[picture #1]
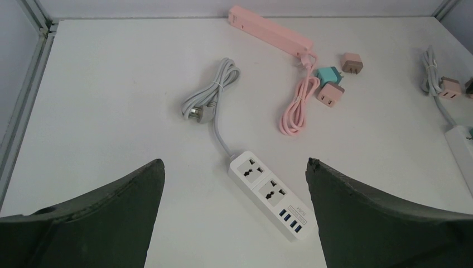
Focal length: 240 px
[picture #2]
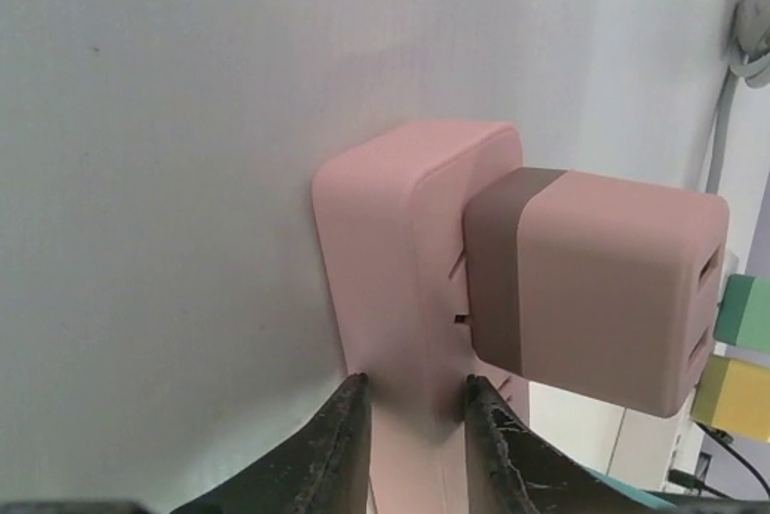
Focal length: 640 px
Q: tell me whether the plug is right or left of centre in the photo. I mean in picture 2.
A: right
